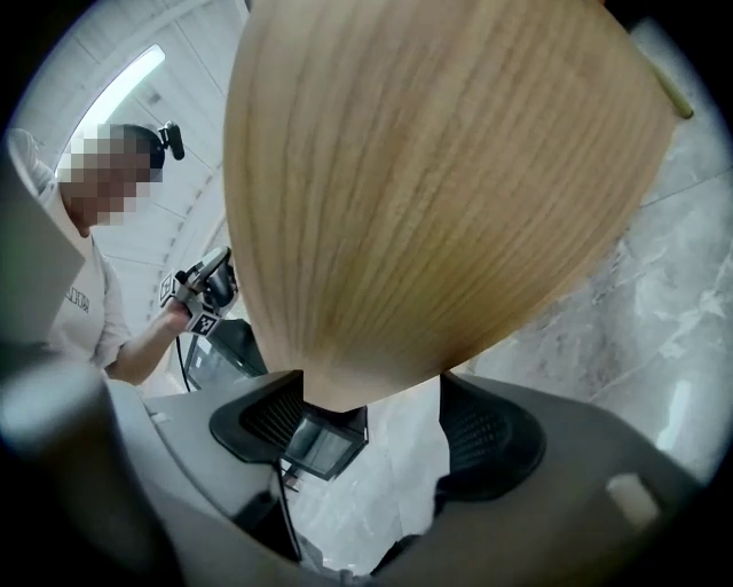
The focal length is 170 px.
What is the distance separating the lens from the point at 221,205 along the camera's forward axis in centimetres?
170.4

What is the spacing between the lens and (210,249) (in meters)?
1.796

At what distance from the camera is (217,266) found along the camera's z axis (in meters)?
0.290

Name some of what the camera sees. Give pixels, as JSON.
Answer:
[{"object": "grey floor", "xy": [596, 331]}]
